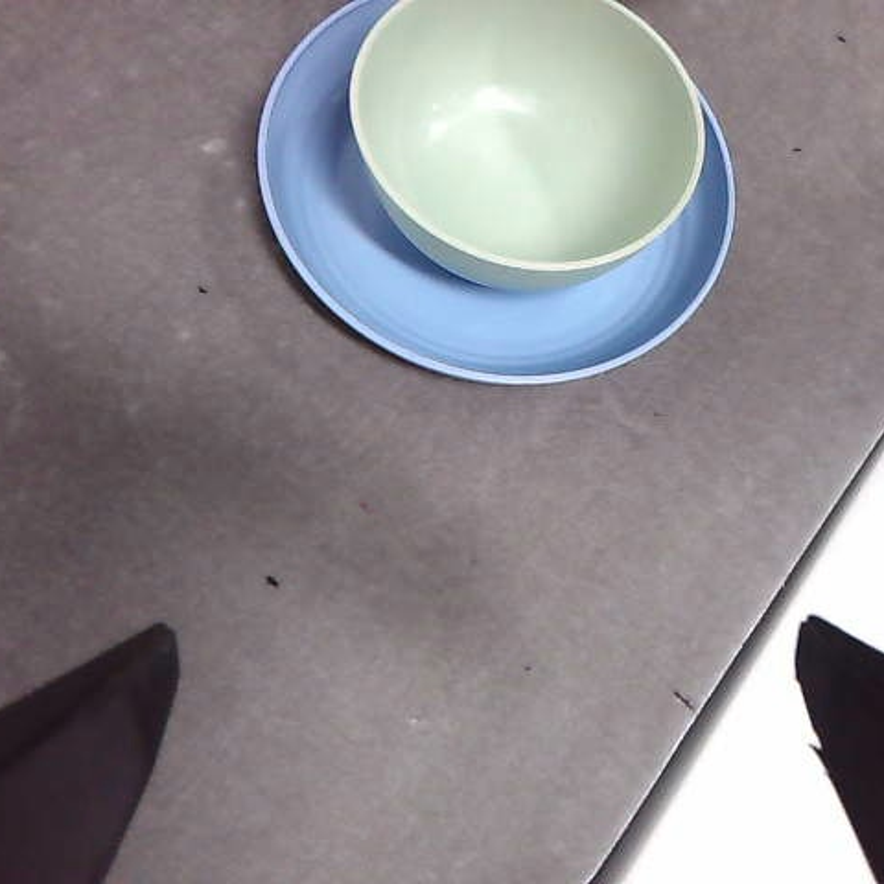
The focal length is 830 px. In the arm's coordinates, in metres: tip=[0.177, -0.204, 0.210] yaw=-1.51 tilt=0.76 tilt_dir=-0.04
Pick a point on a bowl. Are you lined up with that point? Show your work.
Bowl: at (523, 129)
Going straight down, the gripper lands at: (441, 734)
Offset right in the image ≈ 0.031 m
Offset up in the image ≈ 0.257 m
Image right, in the arm's axes = (cos(yaw), sin(yaw)) = (cos(-1.51), sin(-1.51)) = (0.061, -0.998)
Image up, in the arm's axes = (-sin(yaw), cos(yaw)) = (0.998, 0.061)
Move = offset right · image right + offset up · image up = 0.031 · (0.061, -0.998) + 0.257 · (0.998, 0.061) = (0.258, -0.015) m
New position = tip + move = (0.177, -0.204) + (0.258, -0.015) = (0.435, -0.219) m
Length of the move = √(0.258² + (-0.015)²) = 0.258 m
Lined up (within 0.02 m)? 0.258 ≥ 0.02, so no
